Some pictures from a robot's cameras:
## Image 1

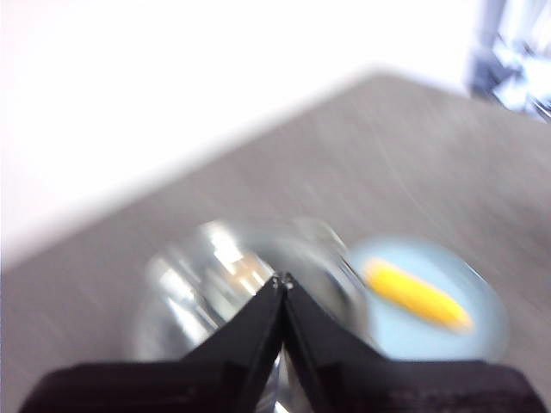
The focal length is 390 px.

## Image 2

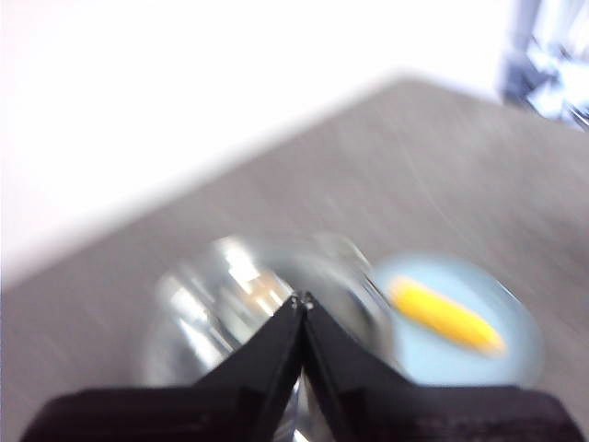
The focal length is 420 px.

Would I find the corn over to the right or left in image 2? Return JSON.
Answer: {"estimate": "right"}
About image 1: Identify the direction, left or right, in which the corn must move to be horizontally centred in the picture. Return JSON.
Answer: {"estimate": "left"}
